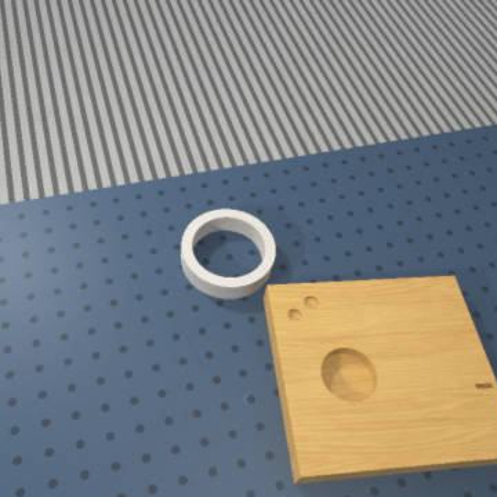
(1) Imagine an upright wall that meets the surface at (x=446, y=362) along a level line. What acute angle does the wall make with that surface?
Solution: 90°
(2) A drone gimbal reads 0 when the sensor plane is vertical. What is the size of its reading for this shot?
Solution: 55°
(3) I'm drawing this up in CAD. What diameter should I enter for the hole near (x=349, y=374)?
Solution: 5 cm
